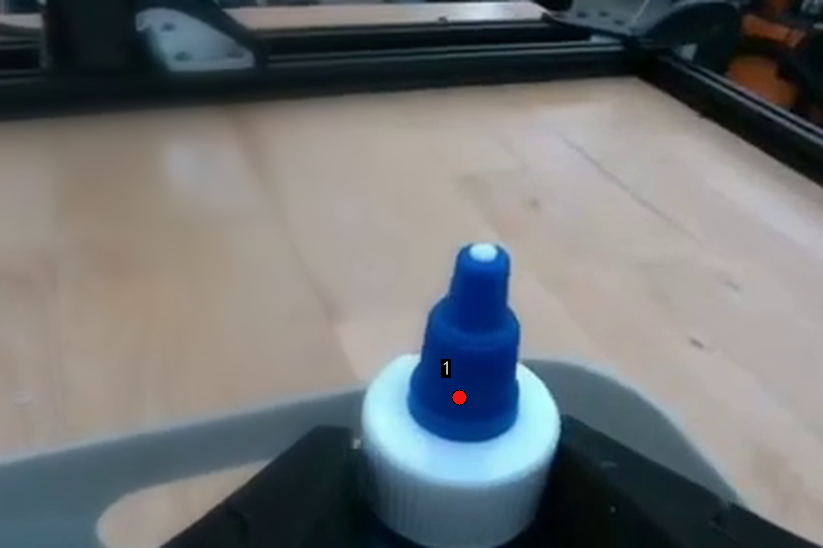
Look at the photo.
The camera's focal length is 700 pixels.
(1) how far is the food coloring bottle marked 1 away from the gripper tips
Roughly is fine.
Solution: 2 cm
